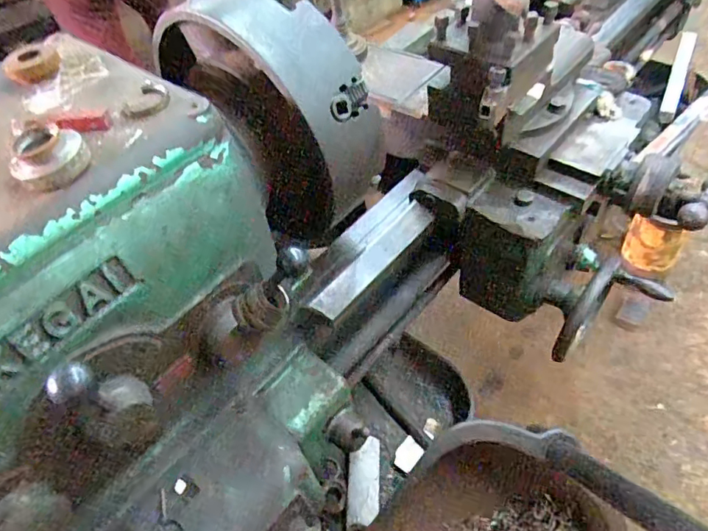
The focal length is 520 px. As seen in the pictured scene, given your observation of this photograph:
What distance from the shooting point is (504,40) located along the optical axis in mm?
607

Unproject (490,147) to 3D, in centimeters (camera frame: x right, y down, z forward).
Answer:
(18.7, -16.2, 71.7)

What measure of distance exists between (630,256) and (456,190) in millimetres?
893

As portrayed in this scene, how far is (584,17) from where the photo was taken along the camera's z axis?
85.6cm

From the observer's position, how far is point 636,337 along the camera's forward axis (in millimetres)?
1388

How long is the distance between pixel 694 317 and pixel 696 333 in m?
0.049

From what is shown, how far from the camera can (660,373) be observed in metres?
1.326

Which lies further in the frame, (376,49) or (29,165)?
(376,49)

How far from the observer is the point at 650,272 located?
4.581ft

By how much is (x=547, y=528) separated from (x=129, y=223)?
0.594 m

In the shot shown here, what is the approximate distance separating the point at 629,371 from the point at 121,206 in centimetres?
131.7

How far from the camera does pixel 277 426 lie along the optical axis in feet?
2.132

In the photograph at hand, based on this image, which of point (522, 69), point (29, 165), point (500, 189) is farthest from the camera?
point (500, 189)

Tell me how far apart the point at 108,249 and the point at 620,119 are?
718 mm

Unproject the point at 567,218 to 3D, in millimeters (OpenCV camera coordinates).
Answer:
(287, -64, 707)

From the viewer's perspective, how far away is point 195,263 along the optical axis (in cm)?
48.8

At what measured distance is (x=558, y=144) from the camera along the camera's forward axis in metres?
0.724

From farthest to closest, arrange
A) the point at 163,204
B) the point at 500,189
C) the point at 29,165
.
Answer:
the point at 500,189 → the point at 163,204 → the point at 29,165

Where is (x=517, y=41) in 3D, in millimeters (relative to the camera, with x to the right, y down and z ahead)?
(192, -262, 614)

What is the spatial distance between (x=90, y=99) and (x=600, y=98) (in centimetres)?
69.1

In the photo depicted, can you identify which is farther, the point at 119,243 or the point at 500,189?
the point at 500,189

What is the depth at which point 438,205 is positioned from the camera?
72.7 centimetres

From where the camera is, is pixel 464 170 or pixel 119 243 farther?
pixel 464 170
